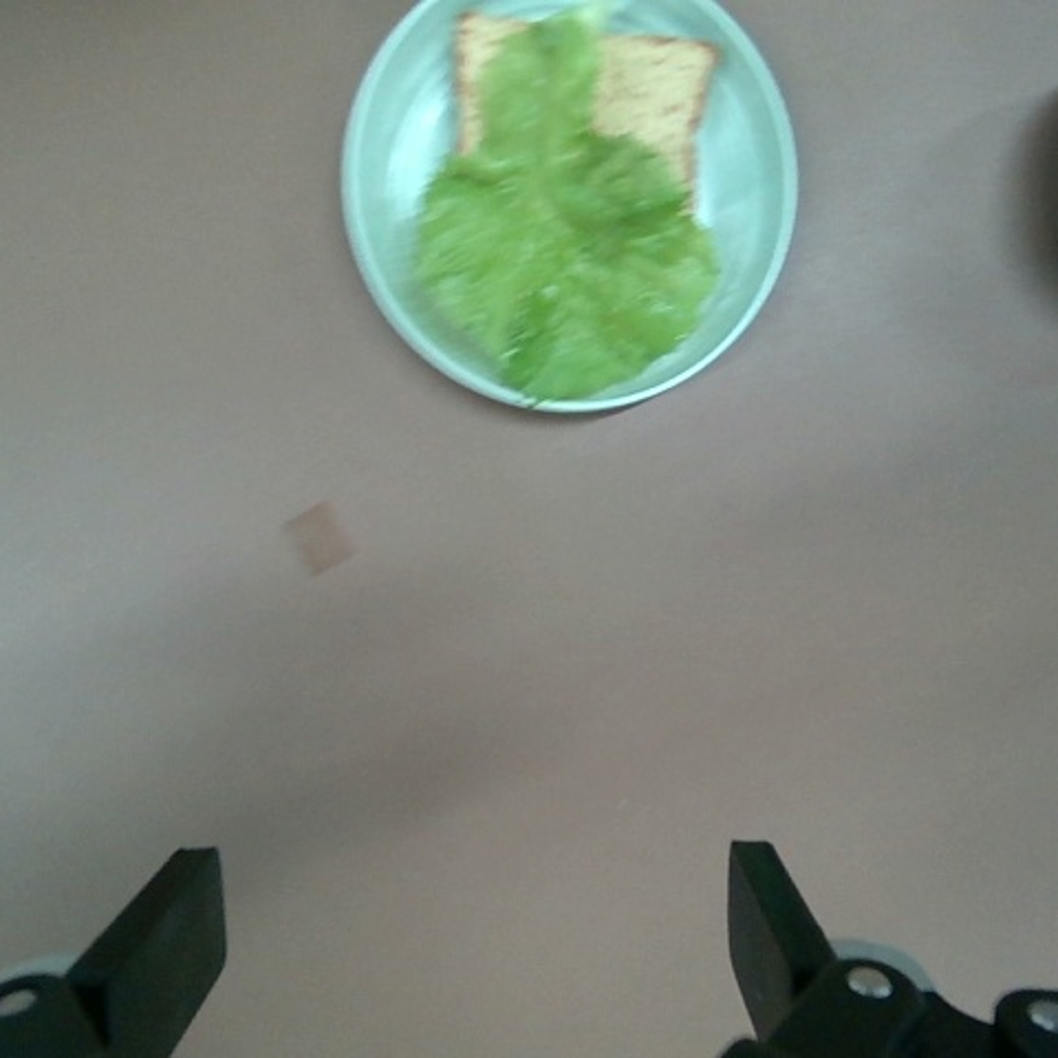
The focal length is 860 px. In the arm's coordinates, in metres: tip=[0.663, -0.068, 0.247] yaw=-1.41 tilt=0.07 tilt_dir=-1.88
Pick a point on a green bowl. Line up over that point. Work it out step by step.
Green bowl: pixel (402, 126)
Where the gripper would land: (482, 605)
Error right in the picture ≈ -0.030 m
Error up in the picture ≈ 0.220 m
Picture right, in the arm's axes = (cos(yaw), sin(yaw)) = (cos(-1.41), sin(-1.41)) = (0.160, -0.987)
Picture up, in the arm's axes = (-sin(yaw), cos(yaw)) = (0.987, 0.160)
Move = error right × picture right + error up × picture up = -0.030 × (0.160, -0.987) + 0.220 × (0.987, 0.160) = (0.212, 0.065) m
Target = tip + move = (0.663, -0.068) + (0.212, 0.065) = (0.875, -0.003) m
Distance to move = √(0.212² + 0.065²) = 0.222 m
Lined up already (within 0.02 m)? 0.222 ≥ 0.02, so no
